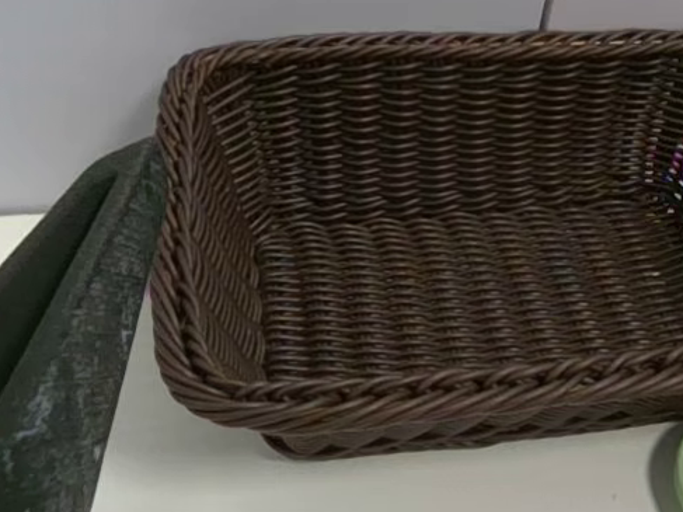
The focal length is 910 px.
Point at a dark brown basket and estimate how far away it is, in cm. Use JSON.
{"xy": [504, 244], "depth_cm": 47.8}
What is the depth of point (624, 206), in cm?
50.7
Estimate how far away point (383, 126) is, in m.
0.453
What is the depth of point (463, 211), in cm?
49.0
